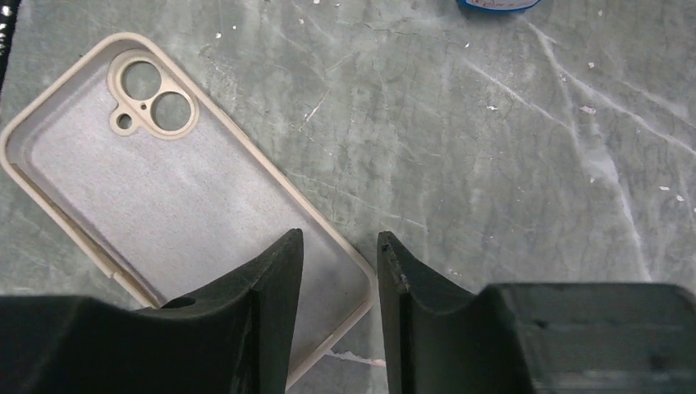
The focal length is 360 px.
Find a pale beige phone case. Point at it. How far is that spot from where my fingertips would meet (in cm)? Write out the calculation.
Where the fingertips would meet: pixel (340, 240), depth ≈ 14.9 cm
Pale beige phone case: pixel (172, 201), depth ≈ 15.3 cm
Forward = object depth - fingertip depth = 15.3 - 14.9 = 0.4 cm
Right of the fingertips ≈ -7.3 cm
Down from the fingertips ≈ -1.6 cm
Distance = √(forward² + right² + down²) = √(0.4² + (-7.3)² + (-1.6)²) = 7.5 cm
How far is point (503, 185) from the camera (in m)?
0.160
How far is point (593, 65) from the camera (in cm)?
15.9
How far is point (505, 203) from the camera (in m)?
0.161
